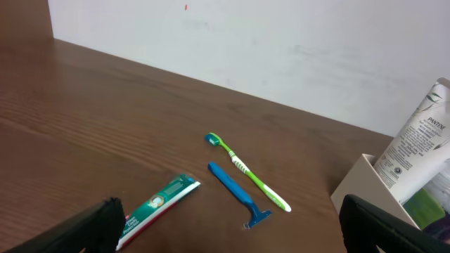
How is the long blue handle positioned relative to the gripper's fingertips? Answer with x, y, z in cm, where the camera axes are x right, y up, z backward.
(2.0, -5.6, -20.3)
